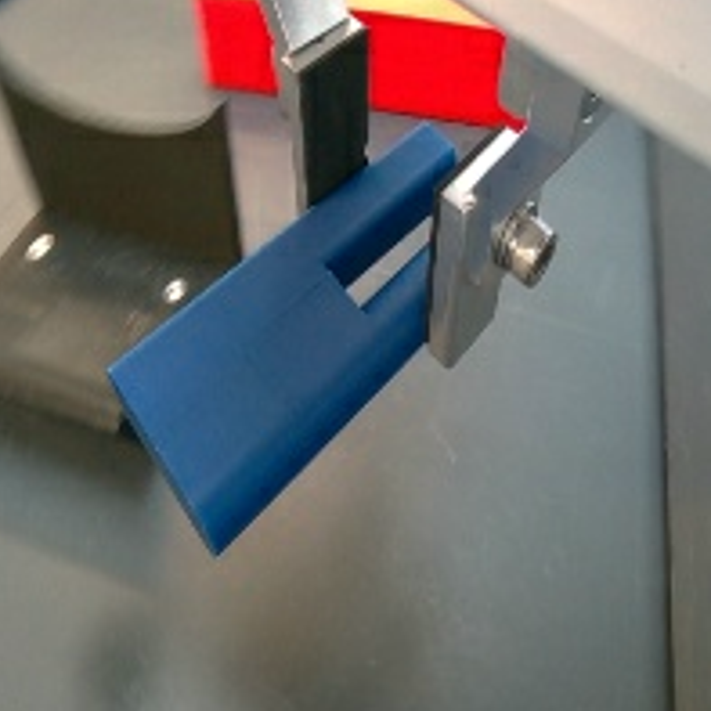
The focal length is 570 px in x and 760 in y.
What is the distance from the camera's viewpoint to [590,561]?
8.54 inches

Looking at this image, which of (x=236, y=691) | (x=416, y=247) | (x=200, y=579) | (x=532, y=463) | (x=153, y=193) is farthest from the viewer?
(x=416, y=247)

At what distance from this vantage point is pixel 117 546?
0.22 m

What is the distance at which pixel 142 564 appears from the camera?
0.21 meters

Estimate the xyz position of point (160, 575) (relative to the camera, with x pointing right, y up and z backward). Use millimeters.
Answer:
(-73, -62, -211)

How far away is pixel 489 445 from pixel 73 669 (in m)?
0.17

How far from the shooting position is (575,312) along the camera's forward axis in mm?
287

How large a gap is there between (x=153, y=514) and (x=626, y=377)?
21.7 cm

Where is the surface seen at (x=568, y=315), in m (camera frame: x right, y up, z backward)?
(0.109, 0.015, -0.285)

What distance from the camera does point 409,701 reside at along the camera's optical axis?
0.19 metres

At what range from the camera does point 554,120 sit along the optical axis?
0.11 metres

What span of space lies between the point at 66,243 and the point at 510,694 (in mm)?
263

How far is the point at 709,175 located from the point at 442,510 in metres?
0.21

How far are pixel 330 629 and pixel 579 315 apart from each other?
174 millimetres

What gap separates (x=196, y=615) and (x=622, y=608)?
0.16m

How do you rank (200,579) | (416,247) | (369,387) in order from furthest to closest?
1. (416,247)
2. (200,579)
3. (369,387)

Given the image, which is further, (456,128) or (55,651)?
(456,128)

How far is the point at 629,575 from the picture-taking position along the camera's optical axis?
0.703 ft

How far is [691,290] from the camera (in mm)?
271

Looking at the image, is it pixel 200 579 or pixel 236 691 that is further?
pixel 200 579

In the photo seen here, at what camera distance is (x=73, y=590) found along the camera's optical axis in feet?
0.68

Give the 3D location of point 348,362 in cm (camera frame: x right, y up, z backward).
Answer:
(-0.2, -0.1, -13.6)
